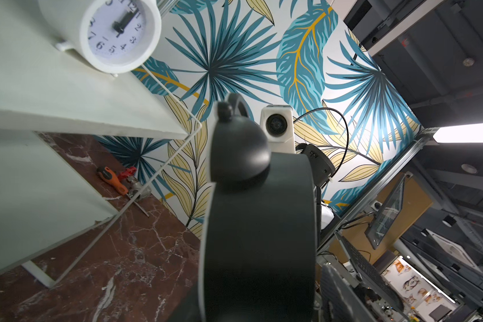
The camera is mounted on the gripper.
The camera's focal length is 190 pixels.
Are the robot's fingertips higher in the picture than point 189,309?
Yes.
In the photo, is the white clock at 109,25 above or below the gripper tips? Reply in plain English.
The white clock at 109,25 appears above the gripper tips in the photo.
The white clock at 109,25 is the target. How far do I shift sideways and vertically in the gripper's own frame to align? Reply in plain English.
The sideways and vertical offset from the gripper's axis to the white clock at 109,25 is 156 mm left and 117 mm up.
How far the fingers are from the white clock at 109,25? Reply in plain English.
The white clock at 109,25 is located 255 mm from the end effector's fingertips.
